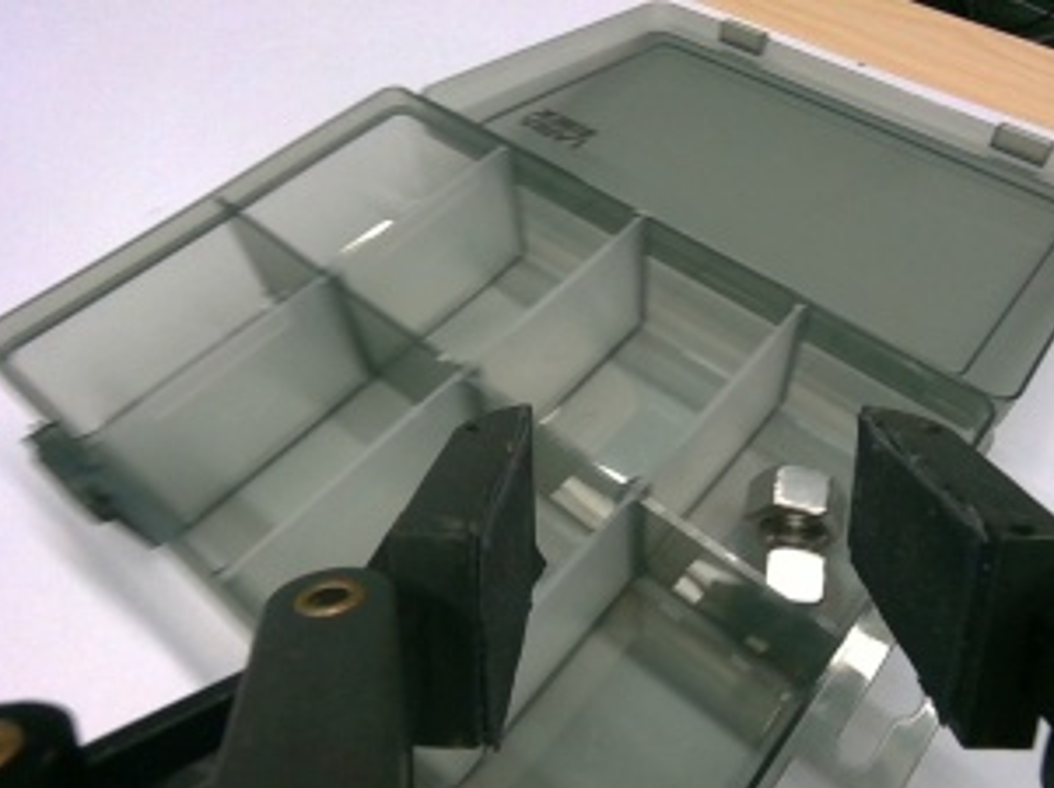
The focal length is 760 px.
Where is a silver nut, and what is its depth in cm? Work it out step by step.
Position in the image: (796, 509)
Opposite edges: (794, 467), (794, 544)
Apparent size = 544 − 467 = 77 px
Physical size ≈ 1.7 cm
Distance = focal length × physical size ÷ apparent size = 760 × 1.7 ÷ 77 = 16.8 cm
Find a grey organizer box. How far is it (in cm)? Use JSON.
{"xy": [667, 236], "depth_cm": 19.5}
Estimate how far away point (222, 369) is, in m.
0.175
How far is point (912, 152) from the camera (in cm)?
27.0
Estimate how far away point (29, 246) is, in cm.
25.2
